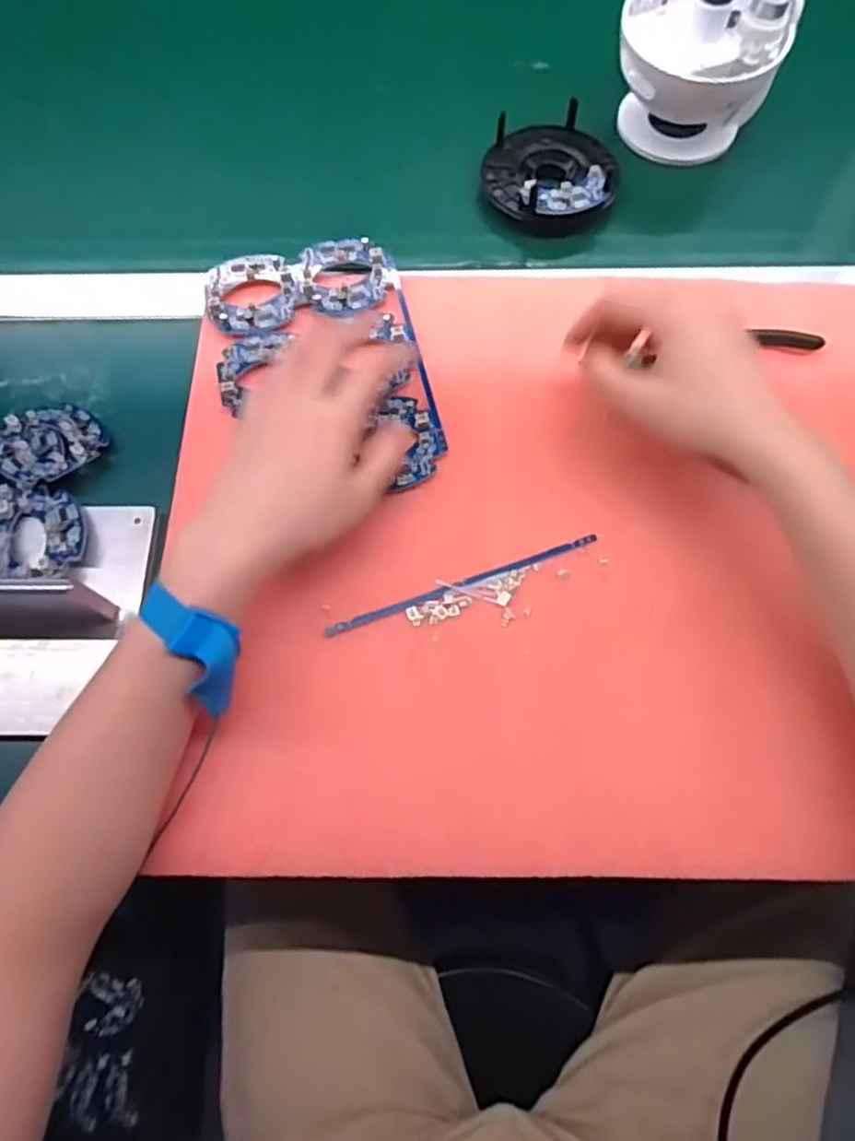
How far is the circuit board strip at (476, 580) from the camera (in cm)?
38.5
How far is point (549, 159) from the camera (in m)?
0.48
